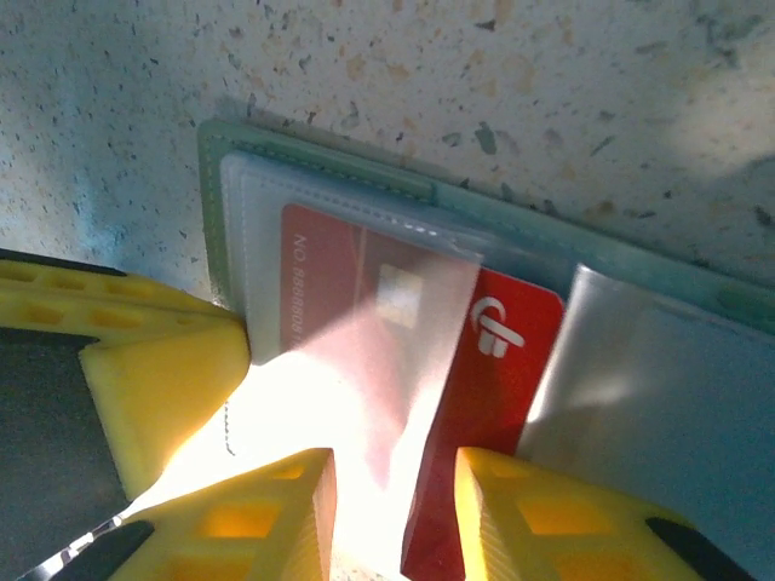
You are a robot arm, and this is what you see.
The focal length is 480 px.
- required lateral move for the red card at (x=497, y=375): right
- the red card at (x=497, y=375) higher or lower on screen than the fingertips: higher
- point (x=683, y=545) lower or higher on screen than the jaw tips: lower
